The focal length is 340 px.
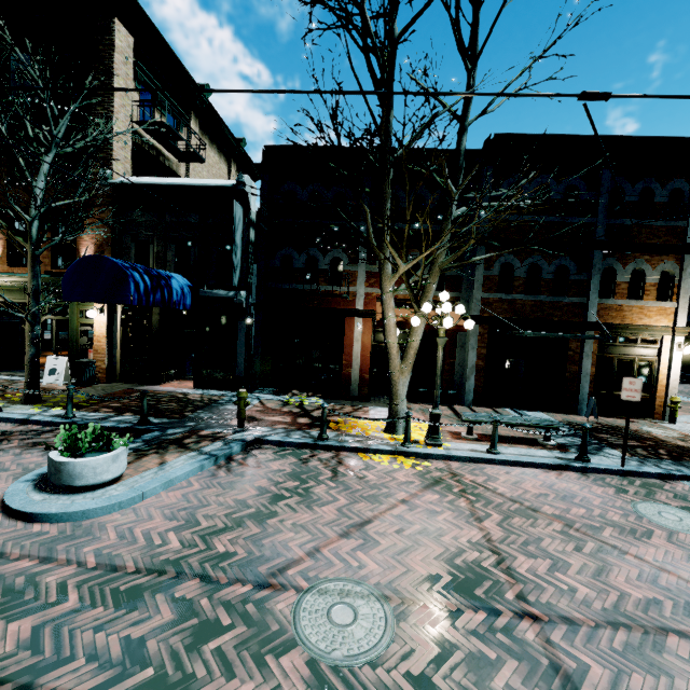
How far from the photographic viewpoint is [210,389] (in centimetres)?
1307

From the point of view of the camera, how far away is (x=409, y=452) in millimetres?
7848

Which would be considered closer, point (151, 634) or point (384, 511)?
point (151, 634)

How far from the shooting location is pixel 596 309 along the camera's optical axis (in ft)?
40.3

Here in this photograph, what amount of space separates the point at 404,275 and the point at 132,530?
719cm

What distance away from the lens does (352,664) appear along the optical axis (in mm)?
2996

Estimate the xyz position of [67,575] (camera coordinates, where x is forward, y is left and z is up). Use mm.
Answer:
(3820, 3074, -2549)

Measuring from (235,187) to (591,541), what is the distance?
516 inches

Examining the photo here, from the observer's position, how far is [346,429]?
9.13 meters

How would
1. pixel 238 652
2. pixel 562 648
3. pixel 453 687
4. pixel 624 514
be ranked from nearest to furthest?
pixel 453 687, pixel 238 652, pixel 562 648, pixel 624 514

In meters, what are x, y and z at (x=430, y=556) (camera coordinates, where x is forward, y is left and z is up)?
(4.49, -1.12, -2.76)

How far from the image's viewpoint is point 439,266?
902 centimetres

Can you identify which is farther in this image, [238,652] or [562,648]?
[562,648]

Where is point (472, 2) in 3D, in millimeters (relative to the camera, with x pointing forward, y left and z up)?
(8719, -3229, 8651)

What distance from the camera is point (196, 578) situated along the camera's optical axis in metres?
3.88

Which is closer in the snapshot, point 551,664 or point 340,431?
point 551,664

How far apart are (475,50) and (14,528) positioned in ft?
43.9

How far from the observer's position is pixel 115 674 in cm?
281

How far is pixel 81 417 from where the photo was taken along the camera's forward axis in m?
8.84

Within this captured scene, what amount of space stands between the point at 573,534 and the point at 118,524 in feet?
21.6

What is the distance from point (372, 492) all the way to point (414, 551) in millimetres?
1615

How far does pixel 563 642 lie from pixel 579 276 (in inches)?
486

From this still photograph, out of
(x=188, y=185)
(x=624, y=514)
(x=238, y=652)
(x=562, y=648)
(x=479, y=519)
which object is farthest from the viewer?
(x=188, y=185)
